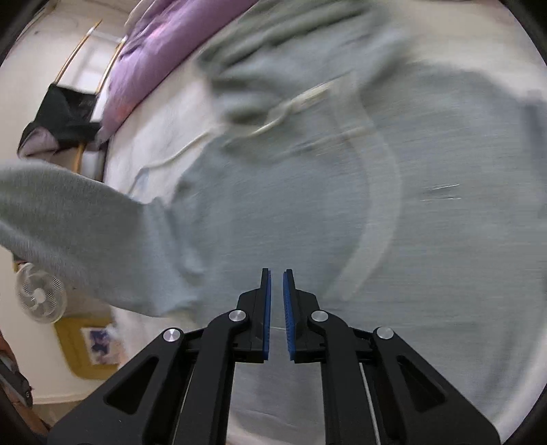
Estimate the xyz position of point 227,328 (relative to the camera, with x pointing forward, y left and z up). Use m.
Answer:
(0.066, 0.016, -0.037)

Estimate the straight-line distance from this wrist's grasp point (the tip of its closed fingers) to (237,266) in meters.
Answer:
0.119

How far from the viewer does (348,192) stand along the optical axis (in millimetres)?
181

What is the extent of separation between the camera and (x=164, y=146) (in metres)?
0.330

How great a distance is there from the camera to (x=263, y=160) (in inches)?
8.92

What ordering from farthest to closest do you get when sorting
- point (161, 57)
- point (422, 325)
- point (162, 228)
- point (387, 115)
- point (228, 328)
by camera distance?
point (161, 57)
point (162, 228)
point (387, 115)
point (422, 325)
point (228, 328)

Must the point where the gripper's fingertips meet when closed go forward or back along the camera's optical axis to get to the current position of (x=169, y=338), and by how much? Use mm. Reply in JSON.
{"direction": "back", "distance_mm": 71}

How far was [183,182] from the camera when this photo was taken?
0.964ft

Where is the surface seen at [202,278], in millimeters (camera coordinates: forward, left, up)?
(265, 93, -74)

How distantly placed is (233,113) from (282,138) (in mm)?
91

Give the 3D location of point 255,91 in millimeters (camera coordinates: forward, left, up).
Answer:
(236, 21, 171)

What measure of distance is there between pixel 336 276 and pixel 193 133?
0.282m

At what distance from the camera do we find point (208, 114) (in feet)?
0.908

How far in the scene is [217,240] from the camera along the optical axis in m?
0.256

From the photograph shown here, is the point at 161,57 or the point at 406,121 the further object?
the point at 161,57

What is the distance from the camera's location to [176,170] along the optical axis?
1.001 feet

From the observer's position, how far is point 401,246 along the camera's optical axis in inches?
6.13

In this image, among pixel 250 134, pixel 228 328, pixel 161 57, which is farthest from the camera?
pixel 161 57

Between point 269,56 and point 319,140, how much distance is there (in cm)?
16.4

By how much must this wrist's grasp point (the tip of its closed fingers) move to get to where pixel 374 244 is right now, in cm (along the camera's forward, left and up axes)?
(3.9, -8.8, 1.8)

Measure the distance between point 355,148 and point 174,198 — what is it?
0.862 ft

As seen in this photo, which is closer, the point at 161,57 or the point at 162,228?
the point at 162,228

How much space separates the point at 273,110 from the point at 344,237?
0.164 meters

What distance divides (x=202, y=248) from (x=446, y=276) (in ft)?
0.913

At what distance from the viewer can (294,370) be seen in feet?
0.652

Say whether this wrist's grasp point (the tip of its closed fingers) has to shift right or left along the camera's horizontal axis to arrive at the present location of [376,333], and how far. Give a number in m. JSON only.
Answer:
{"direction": "right", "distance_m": 0.036}
